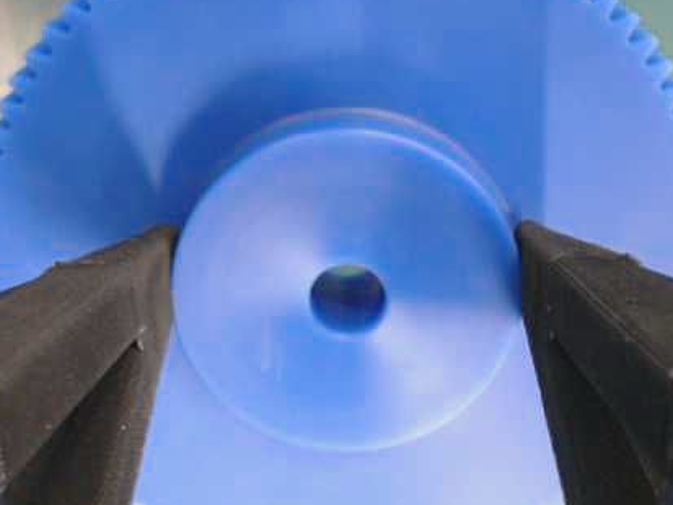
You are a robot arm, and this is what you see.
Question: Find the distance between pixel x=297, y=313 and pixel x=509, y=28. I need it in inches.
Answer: approx 2.3 inches

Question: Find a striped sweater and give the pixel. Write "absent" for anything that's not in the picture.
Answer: absent

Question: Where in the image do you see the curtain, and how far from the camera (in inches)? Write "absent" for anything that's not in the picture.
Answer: absent

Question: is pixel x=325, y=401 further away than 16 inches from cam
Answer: Nope

